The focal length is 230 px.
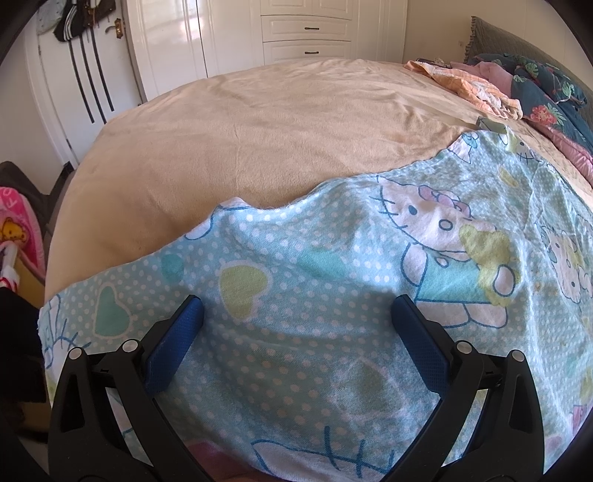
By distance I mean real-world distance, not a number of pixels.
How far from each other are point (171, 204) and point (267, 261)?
8.1 cm

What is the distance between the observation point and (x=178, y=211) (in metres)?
0.13

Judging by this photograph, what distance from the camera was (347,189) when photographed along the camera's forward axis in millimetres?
128

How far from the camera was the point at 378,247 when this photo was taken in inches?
4.00

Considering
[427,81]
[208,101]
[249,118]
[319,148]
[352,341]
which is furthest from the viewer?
[427,81]

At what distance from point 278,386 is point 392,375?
4.5 cm

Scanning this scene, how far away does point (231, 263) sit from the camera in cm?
10.0

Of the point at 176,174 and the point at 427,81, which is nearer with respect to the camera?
the point at 176,174

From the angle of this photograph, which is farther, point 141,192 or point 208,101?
point 208,101

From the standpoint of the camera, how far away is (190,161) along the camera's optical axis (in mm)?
158

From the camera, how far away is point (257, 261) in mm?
101

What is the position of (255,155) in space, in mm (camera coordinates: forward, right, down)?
(165, -31, -61)

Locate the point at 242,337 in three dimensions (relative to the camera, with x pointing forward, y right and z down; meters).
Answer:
(0.085, -0.022, 0.042)

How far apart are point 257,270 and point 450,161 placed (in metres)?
0.21

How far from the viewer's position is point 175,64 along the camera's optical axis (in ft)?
3.17

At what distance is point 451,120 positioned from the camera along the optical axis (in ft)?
0.82

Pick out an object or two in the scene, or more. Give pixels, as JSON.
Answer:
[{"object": "pink cloth", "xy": [17, 223]}]

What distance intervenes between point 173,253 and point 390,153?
0.18 metres
